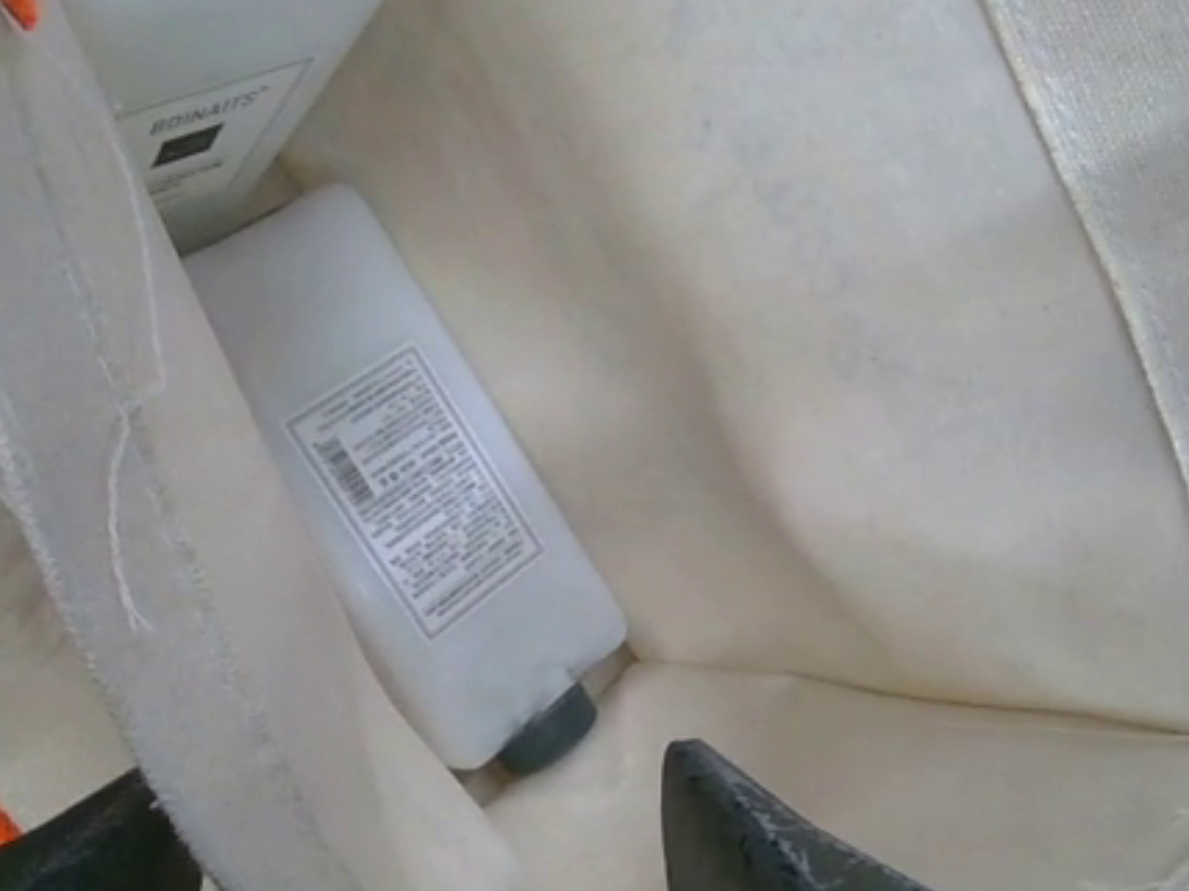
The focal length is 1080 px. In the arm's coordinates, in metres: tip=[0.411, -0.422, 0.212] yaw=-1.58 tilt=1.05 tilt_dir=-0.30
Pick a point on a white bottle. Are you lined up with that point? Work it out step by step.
White bottle: at (470, 589)
Spot straight below the gripper: (166, 756)
Offset right in the image ≈ 0.075 m
Offset up in the image ≈ 0.048 m
Image right, in the arm's axes = (cos(yaw), sin(yaw)) = (cos(-1.58), sin(-1.58)) = (-0.009, -1.000)
Image up, in the arm's axes = (-sin(yaw), cos(yaw)) = (1.000, -0.009)
Move = offset right × image right + offset up × image up = 0.075 × (-0.009, -1.000) + 0.048 × (1.000, -0.009) = (0.047, -0.075) m
Goal = tip + move = (0.411, -0.422) + (0.047, -0.075) = (0.458, -0.497) m
Length of the move = √(0.047² + (-0.075)²) = 0.089 m
Lined up (within 0.02 m)? 0.089 ≥ 0.02, so no
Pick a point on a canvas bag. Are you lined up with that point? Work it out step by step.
Canvas bag: at (873, 303)
Spot straight below the gripper: (166, 756)
Offset right in the image ≈ 0.093 m
Offset up in the image ≈ 0.087 m
Image right, in the arm's axes = (cos(yaw), sin(yaw)) = (cos(-1.58), sin(-1.58)) = (-0.009, -1.000)
Image up, in the arm's axes = (-sin(yaw), cos(yaw)) = (1.000, -0.009)
Move = offset right × image right + offset up × image up = 0.093 × (-0.009, -1.000) + 0.087 × (1.000, -0.009) = (0.086, -0.094) m
Goal = tip + move = (0.411, -0.422) + (0.086, -0.094) = (0.497, -0.516) m
Length of the move = √(0.086² + (-0.094)²) = 0.127 m
Lined up (within 0.02 m)? 0.127 ≥ 0.02, so no
